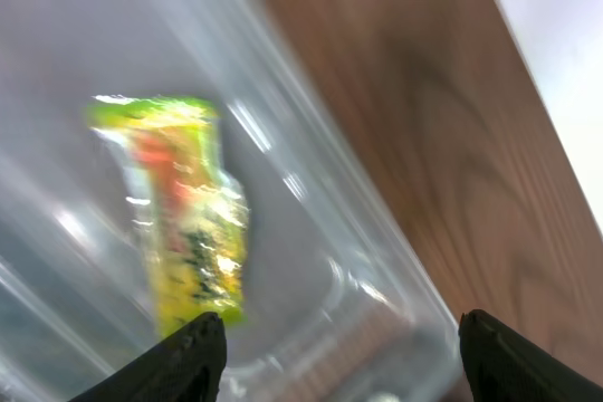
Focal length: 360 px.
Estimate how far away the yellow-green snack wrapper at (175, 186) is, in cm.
20.2
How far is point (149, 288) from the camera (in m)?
0.209
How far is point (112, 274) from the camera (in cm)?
20.2
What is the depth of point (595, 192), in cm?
33.6
